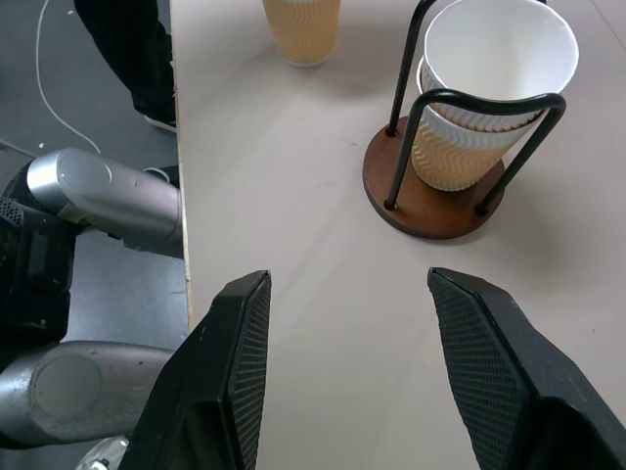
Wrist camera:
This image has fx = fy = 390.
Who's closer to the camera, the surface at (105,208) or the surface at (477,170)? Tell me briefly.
That would be the surface at (477,170).

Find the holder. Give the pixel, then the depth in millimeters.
(429,196), 280mm

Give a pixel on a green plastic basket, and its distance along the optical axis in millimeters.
The camera can't see the green plastic basket from here.

